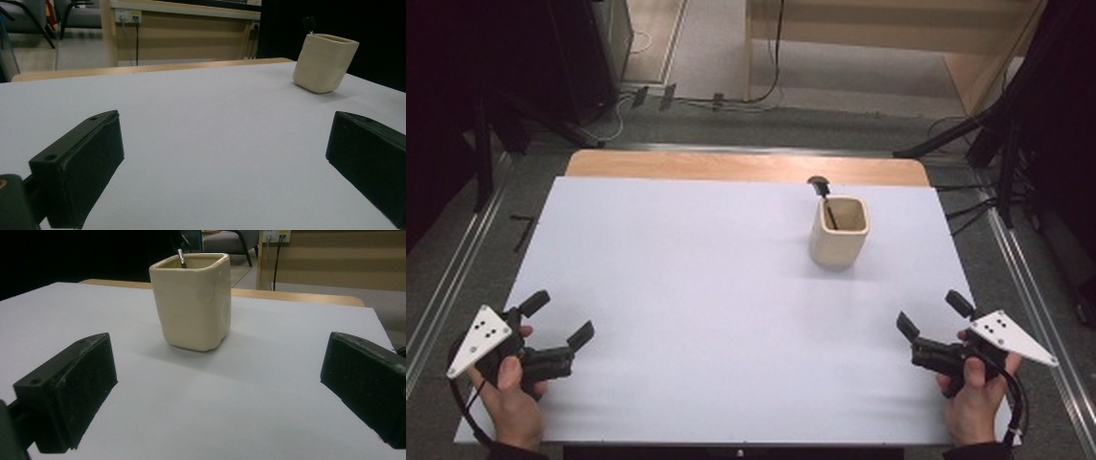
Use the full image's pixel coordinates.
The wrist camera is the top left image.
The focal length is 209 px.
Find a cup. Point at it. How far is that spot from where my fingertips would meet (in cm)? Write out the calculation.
Where the fingertips would meet: pixel (221, 118), depth ≈ 11.2 cm
Cup: pixel (325, 62), depth ≈ 40.3 cm
Forward = object depth - fingertip depth = 40.3 - 11.2 = 29.1 cm
Right of the fingertips ≈ 22.8 cm
Down from the fingertips ≈ -10.6 cm
Total distance = sqrt(forward^2 + right^2 + down^2) = sqrt(29.1^2 + 22.8^2 + (-10.6)^2) = 38.5 cm
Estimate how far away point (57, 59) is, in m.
2.28
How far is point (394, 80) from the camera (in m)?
0.85
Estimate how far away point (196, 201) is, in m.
0.18
